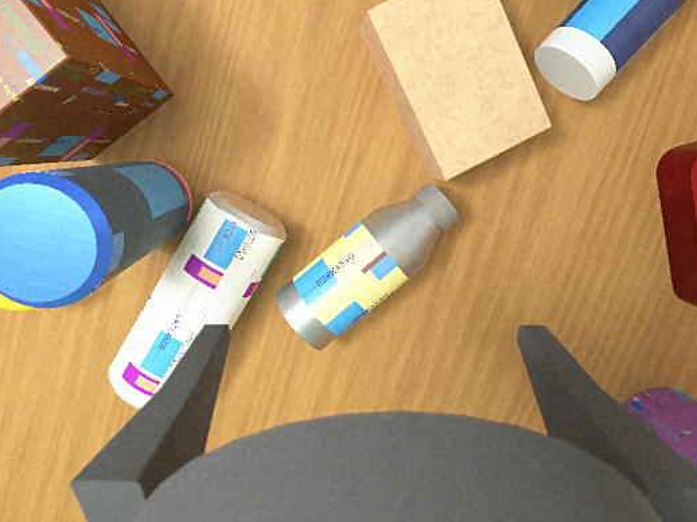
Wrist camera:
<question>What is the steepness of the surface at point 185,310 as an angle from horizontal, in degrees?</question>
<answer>About 7°</answer>
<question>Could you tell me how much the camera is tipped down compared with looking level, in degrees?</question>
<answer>About 75°</answer>
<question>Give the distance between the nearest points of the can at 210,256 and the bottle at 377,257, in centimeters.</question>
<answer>About 1.2 centimetres</answer>
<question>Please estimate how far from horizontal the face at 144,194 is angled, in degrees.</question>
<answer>About 90°</answer>
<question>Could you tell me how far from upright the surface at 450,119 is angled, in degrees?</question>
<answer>About 90°</answer>
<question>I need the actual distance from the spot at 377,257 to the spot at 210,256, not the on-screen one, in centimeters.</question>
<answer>About 9.5 centimetres</answer>
